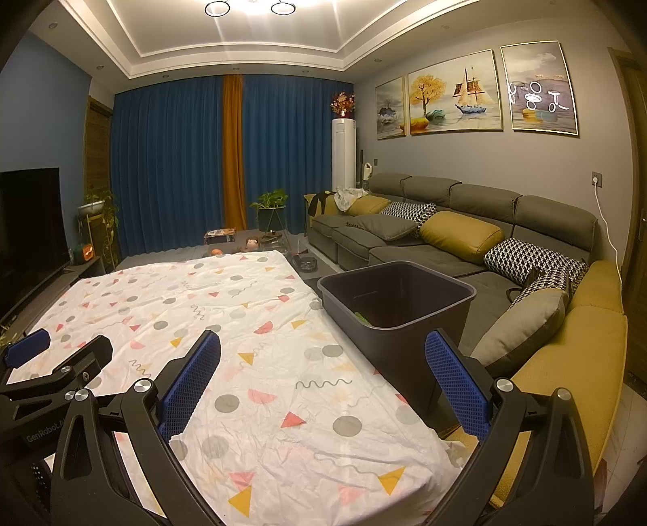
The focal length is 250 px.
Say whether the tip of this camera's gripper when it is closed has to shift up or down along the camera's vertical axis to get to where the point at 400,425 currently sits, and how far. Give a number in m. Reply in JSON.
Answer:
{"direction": "down", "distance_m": 0.141}

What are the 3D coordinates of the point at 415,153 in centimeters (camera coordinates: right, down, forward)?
(102.4, -123.2, 242.5)

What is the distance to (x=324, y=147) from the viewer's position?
11.205ft

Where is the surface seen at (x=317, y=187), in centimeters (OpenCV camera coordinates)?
(-6.3, -114.6, 358.0)

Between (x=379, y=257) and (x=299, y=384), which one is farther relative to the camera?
(x=379, y=257)

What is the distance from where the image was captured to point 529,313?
1.359 ft

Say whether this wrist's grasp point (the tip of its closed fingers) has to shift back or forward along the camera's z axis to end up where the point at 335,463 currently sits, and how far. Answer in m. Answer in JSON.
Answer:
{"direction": "forward", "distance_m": 0.058}

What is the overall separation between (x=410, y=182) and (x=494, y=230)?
119.6cm

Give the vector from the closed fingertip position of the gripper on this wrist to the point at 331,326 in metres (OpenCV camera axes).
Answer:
(0.015, 0.068, 0.291)

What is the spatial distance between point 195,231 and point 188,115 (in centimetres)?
162.6

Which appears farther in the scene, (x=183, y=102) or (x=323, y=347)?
(x=183, y=102)

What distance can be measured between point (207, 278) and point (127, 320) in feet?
0.81

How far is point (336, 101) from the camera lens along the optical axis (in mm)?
3060

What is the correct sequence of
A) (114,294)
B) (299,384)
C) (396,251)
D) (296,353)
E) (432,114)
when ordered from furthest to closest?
(432,114)
(396,251)
(114,294)
(296,353)
(299,384)

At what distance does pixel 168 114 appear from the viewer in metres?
2.43

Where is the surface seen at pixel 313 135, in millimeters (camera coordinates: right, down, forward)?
(-127, -1878, 3296)

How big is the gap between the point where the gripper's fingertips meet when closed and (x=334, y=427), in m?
0.17

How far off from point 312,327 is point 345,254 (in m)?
1.75

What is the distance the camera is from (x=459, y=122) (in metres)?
1.76

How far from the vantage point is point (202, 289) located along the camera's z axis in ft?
1.79

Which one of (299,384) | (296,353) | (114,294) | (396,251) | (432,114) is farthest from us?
(432,114)

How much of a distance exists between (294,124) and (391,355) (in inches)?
140.52

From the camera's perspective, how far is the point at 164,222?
113.37 inches

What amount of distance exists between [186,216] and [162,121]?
1.42m

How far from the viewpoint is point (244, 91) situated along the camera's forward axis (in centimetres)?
271.9

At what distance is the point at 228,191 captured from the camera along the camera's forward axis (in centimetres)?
311.5

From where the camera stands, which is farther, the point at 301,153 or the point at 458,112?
the point at 301,153
